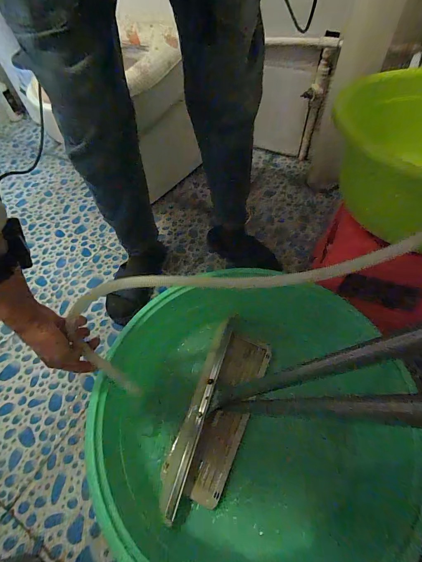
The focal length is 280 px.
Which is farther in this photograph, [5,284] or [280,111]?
[280,111]

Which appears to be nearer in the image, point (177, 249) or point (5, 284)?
point (5, 284)

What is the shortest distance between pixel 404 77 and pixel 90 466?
1.066 meters

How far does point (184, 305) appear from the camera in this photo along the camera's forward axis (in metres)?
0.670

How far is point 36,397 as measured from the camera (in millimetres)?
654

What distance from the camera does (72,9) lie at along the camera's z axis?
14.57 inches

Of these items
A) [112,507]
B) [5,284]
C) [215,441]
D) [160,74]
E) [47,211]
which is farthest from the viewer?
[47,211]

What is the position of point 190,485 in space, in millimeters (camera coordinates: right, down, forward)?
(-38, 379, 519)

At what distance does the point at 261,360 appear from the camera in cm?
63.4

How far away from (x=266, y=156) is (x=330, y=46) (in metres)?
0.394

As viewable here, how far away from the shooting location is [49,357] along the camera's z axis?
1.274 feet

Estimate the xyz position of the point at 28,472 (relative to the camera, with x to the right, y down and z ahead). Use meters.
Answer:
(-0.372, 0.390, 0.569)

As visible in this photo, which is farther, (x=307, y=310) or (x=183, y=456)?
(x=307, y=310)

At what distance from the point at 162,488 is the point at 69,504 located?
0.614 feet

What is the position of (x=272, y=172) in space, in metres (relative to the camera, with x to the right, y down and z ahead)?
(0.243, -0.432, 1.109)

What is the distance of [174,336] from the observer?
0.646m

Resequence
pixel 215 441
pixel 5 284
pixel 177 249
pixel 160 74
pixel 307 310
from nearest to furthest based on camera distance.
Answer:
pixel 5 284 < pixel 215 441 < pixel 307 310 < pixel 160 74 < pixel 177 249

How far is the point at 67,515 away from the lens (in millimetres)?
525

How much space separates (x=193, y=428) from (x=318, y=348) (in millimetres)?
302

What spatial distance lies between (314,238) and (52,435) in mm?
869

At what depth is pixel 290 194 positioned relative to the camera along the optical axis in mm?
1030

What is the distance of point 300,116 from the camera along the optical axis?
3.364ft

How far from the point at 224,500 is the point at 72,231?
34.92 inches
